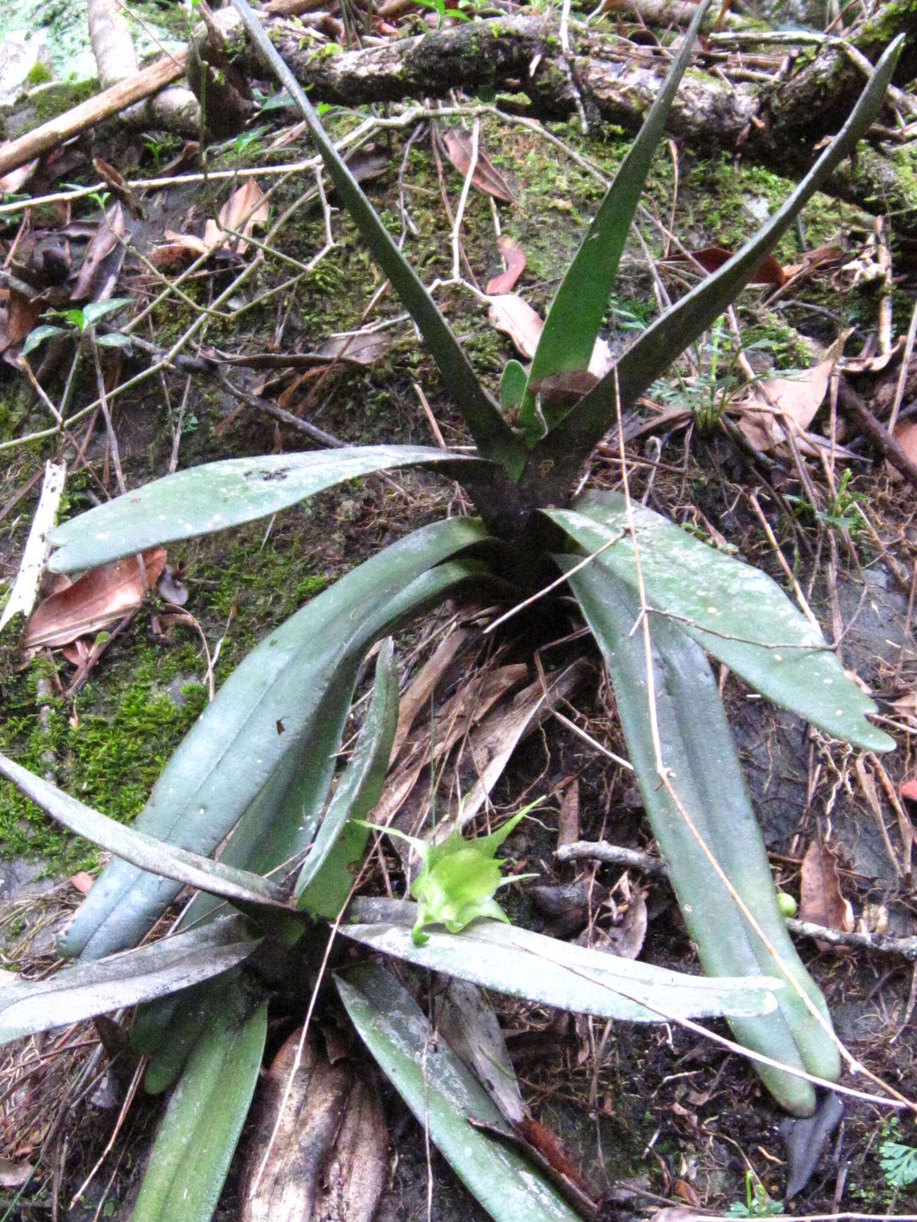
[request] I want the one farther from the camera, the long green leaf located at (713, 823) or the fallen brown leaf located at (94, 600).
[reply] The fallen brown leaf.
[request] how about the green seedling located at (80, 325), is it farther than 13in from the camera
Return a boolean.
[reply] True
[request] Along the viewing direction, how far away is the spot at (139, 602), in inches?
[reply] 18.5in.
[request] Tell me the distance from the viewpoint to the spot at (851, 296). Use inches.
[reply] 19.8in.
